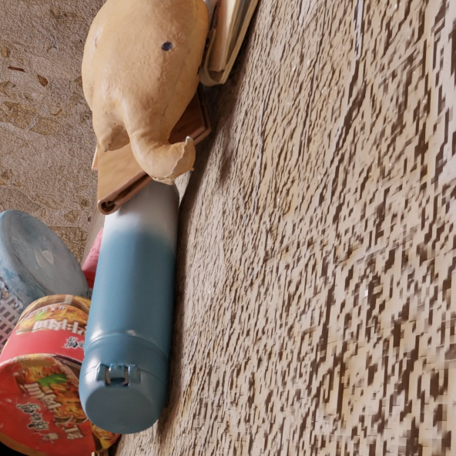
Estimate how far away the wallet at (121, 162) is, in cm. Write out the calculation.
Opposite edges: (97, 194), (205, 105)
Real size ≈ 11.6 cm
Size in pixels = √((205 - 97)² + (194 - 105)²) = 140 px
Focal length ≈ 710 px
Depth = focal length · real size / size in pixels = 710 · 11.6 / 140 = 58.8 cm
